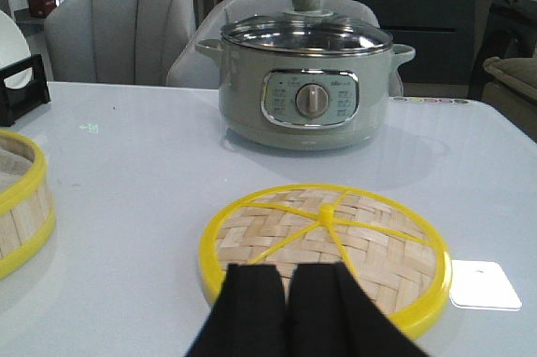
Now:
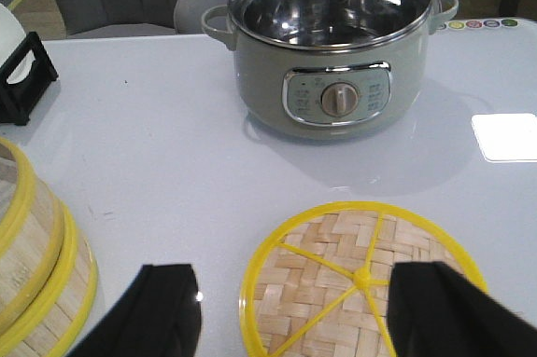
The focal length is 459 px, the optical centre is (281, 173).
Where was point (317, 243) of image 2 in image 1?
[285, 201]
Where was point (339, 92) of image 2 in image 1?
[312, 92]
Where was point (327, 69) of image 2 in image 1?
[302, 70]
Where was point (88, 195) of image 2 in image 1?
[59, 173]
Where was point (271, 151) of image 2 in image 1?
[245, 158]
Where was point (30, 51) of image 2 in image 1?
[30, 69]
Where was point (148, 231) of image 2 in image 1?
[114, 199]
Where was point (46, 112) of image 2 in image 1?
[32, 121]
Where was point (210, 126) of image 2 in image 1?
[189, 139]
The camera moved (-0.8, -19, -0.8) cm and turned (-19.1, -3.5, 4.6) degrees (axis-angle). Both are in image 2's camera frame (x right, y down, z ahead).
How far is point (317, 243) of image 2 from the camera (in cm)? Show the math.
In image 1: (285, 201)
Lens distortion: small
With the camera's turn undone = (285, 201) rotated by (19.1, 3.5, -4.6) degrees = (310, 43)
Disparity in y = 43 − 243 = -200 px
Pixels from centre = 43 − 173 = -130 px
Depth = (focal length × move down − pixels from centre × move ahead) ÷ disparity = (459 × (-19) − (-130) × (-0.8)) ÷ (-200) = (-8721 − 104) ÷ (-200) = -8825 ÷ (-200) = 44.1 cm
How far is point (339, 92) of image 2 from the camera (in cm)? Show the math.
In image 1: (312, 92)
Lens distortion: small
With the camera's turn undone = (312, 92) rotated by (19.1, 3.5, -4.6) degrees = (332, -87)
Disparity in y = -87 − 92 = -179 px
Pixels from centre = -87 − 173 = -260 px
Depth = (focal length × move down − pixels from centre × move ahead) ÷ disparity = (459 × (-19) − (-260) × (-0.8)) ÷ (-179) = (-8721 − 208) ÷ (-179) = -8929 ÷ (-179) = 49.9 cm
